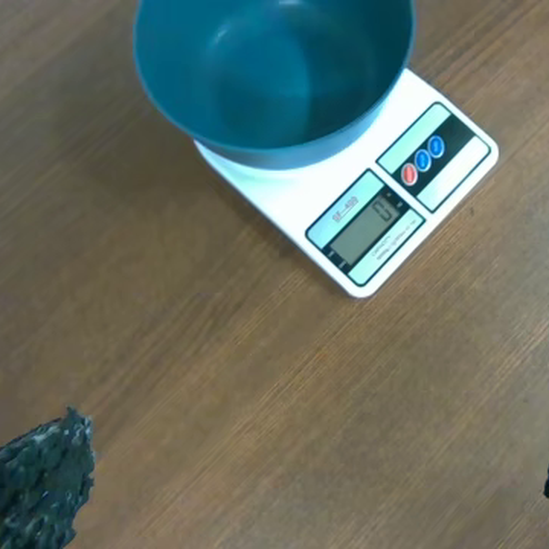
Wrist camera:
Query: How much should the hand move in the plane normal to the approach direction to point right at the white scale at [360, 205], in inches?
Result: The sideways and vertical offset from the gripper's axis to the white scale at [360, 205] is 0.9 in to the right and 1.4 in down.
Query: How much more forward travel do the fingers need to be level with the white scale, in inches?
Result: The gripper's remaining advance to be level with the white scale is 10.4 in.
